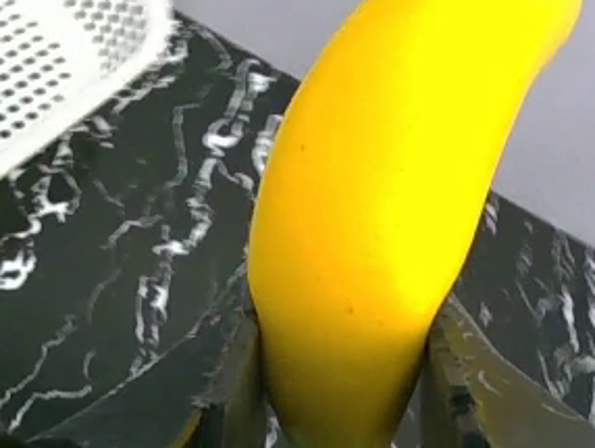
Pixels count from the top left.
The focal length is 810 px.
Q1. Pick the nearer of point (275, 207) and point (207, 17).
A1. point (275, 207)

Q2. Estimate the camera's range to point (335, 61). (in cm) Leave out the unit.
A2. 11

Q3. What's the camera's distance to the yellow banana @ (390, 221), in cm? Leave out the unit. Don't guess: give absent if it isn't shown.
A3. 11

